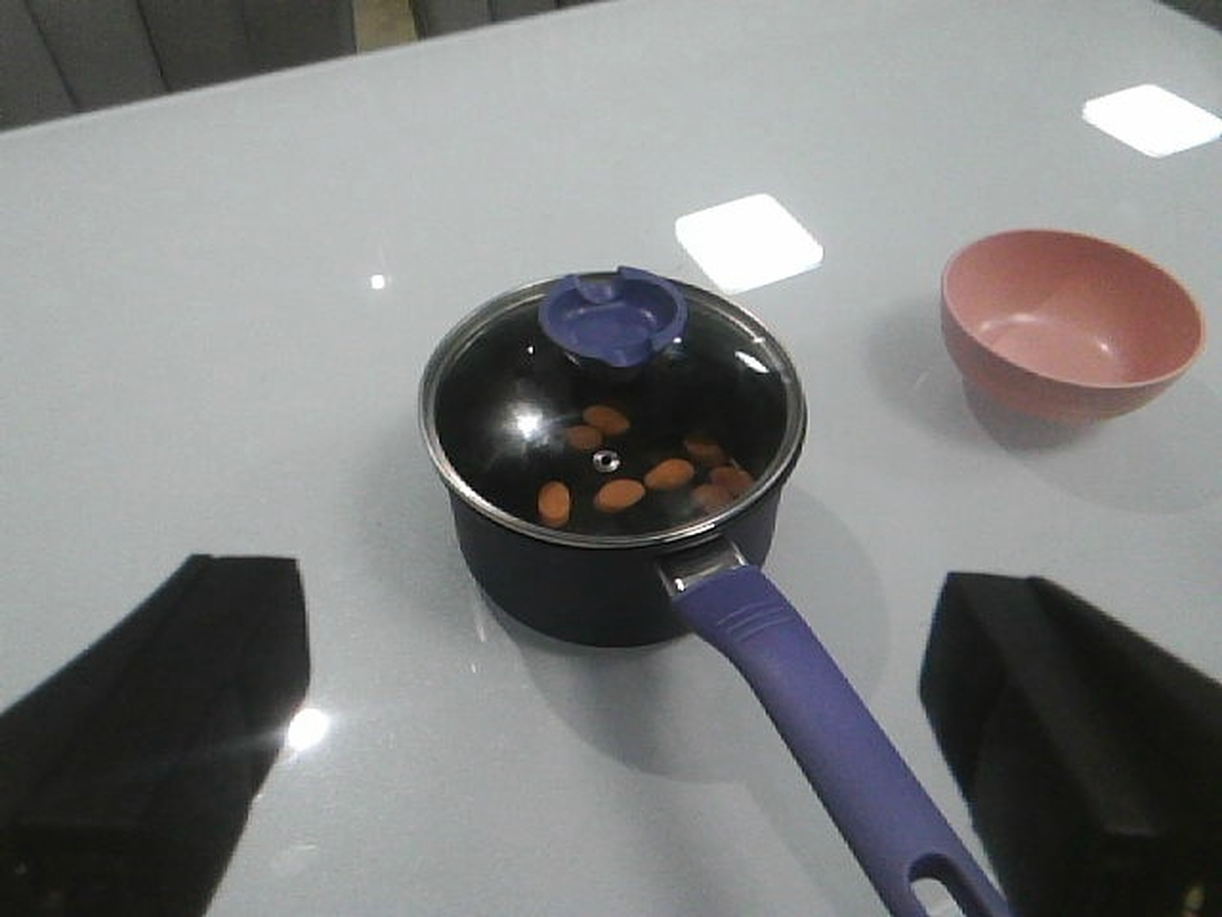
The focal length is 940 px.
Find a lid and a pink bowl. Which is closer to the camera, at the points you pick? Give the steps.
Lid: pixel (617, 409), depth ≈ 47.8 cm
Pink bowl: pixel (1062, 323), depth ≈ 56.6 cm
Compare the depths: 47.8 < 56.6
Closer to the camera: lid
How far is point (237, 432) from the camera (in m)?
0.533
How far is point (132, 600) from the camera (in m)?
0.455
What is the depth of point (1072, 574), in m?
0.464
